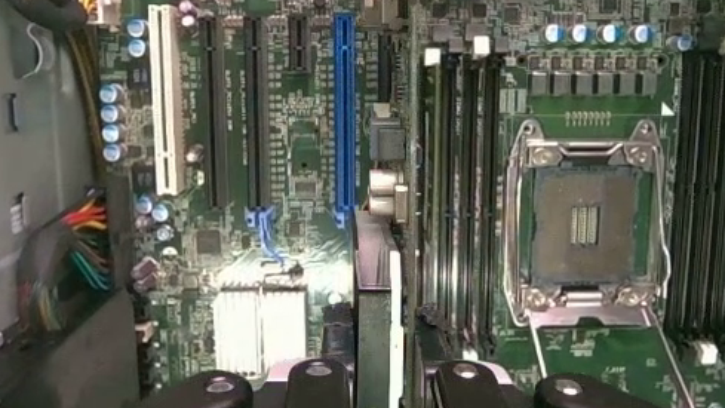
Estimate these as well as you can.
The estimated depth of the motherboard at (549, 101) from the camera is 0.276 meters.
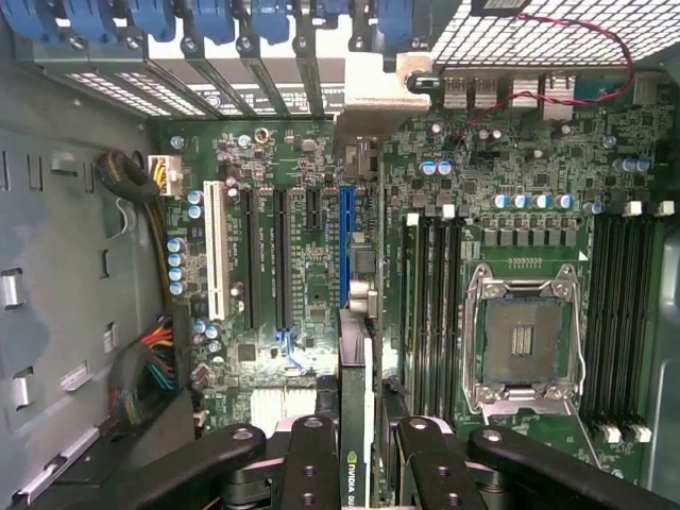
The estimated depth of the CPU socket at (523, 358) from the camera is 0.277 meters.
